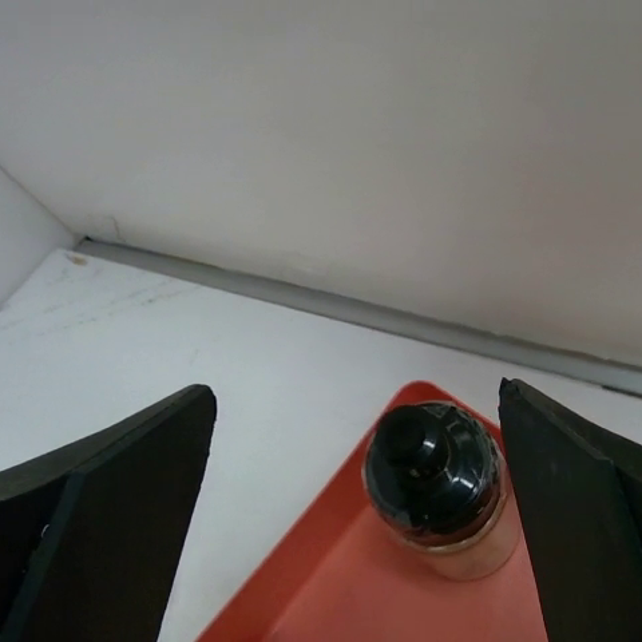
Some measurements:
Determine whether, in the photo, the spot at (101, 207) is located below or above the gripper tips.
above
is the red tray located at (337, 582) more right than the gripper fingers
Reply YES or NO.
NO
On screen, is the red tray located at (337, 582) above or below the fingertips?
below
